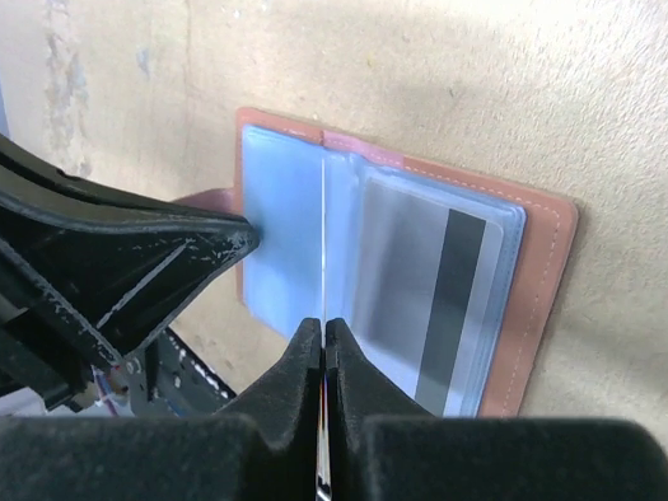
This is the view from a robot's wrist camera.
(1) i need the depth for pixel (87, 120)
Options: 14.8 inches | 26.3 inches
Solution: 14.8 inches
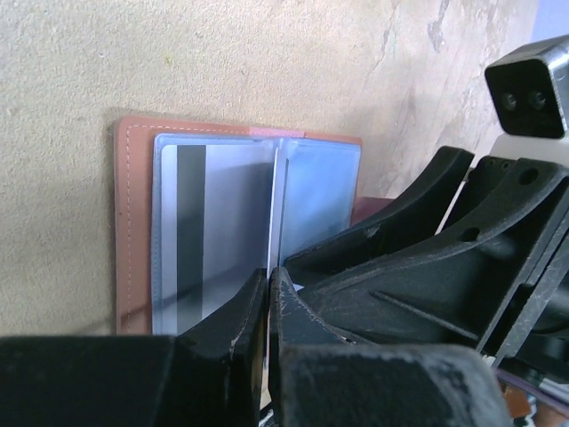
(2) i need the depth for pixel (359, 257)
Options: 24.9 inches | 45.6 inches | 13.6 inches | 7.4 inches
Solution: 7.4 inches
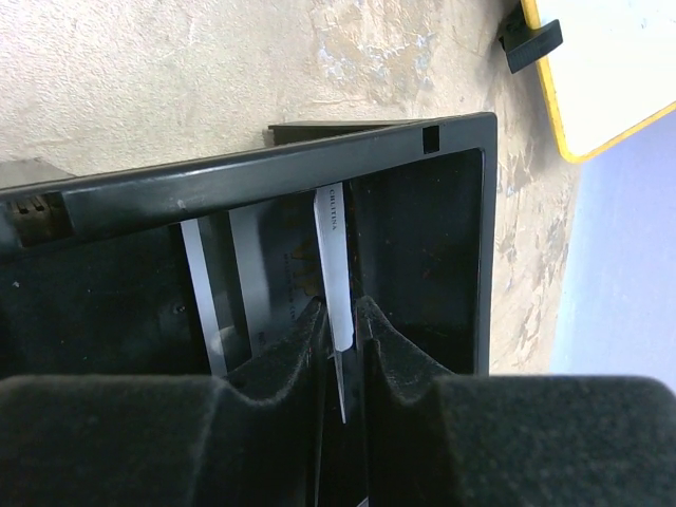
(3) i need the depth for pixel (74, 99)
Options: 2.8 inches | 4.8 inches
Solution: 4.8 inches
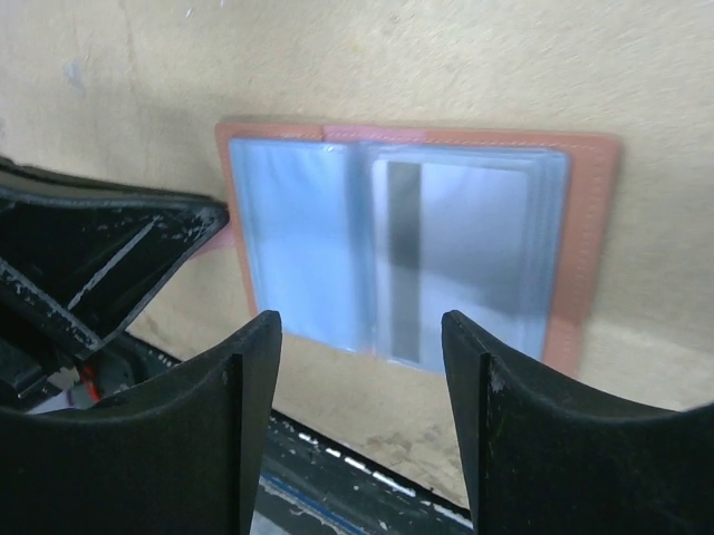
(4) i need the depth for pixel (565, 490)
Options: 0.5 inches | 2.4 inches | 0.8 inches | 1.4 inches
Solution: 2.4 inches
